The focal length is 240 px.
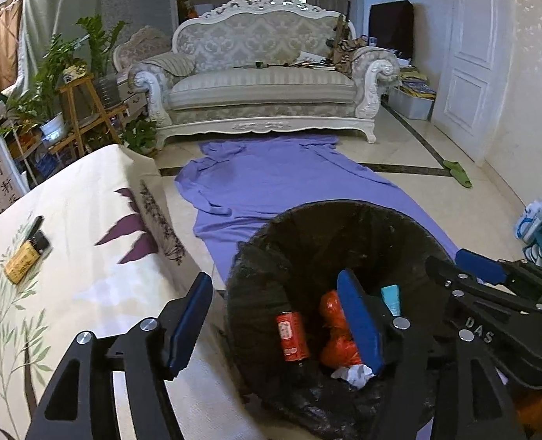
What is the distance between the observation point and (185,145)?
64.48 inches

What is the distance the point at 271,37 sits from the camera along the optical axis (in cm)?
159.8

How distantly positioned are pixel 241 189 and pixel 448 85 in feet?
7.401

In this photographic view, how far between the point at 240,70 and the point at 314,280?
1559 mm

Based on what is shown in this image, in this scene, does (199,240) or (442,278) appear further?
(199,240)

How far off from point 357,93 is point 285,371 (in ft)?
5.320

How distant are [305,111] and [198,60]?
1121 mm

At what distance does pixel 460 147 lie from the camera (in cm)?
163.5

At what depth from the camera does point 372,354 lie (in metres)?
0.068

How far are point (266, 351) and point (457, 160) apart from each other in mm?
2091

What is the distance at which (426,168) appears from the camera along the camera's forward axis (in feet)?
4.500

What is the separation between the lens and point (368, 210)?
0.301 meters

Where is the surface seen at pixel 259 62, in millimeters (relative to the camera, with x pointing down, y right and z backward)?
(-1102, -82, -1418)

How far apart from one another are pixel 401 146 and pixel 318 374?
1.832 m

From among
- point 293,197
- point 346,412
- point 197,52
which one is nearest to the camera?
point 346,412

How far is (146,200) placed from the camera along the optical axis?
1.028ft

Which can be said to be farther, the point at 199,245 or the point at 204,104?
the point at 204,104

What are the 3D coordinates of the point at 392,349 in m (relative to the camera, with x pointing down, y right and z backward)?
(0.044, 0.040, -0.064)

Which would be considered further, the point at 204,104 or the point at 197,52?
the point at 197,52

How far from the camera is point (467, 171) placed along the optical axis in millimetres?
1371

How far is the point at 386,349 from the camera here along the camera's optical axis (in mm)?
65

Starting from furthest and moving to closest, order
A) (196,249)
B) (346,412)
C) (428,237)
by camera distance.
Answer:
(196,249), (428,237), (346,412)

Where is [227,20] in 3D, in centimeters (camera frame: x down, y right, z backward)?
(-174.7, -39.0, -153.4)
